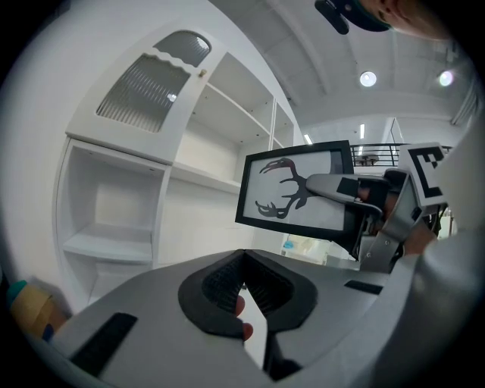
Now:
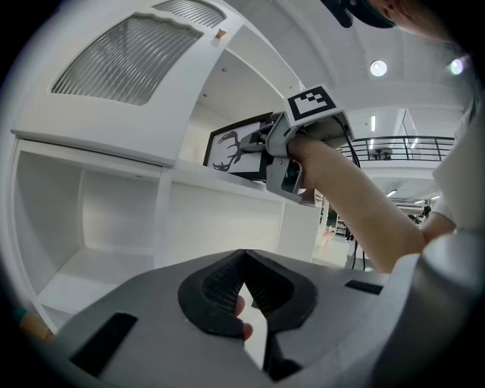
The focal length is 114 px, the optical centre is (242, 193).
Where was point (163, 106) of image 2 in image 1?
[168, 134]
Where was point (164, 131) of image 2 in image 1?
[169, 148]
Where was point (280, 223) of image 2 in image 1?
hidden
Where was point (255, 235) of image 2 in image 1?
[234, 224]
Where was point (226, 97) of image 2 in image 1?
[210, 115]
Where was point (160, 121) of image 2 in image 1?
[167, 142]
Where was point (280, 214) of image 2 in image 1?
hidden
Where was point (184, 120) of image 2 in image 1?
[179, 142]
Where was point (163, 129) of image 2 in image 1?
[168, 147]
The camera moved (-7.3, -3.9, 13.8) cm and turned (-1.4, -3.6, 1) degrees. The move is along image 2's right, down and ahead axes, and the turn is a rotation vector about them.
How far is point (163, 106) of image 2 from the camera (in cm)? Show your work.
Same point in image 1: (168, 134)
Lens distortion: too large to triangulate
Depth by eye ≈ 10.7 cm
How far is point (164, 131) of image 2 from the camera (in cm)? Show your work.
Same point in image 1: (169, 148)
Lens distortion: too large to triangulate
Depth by eye ≈ 11.3 cm
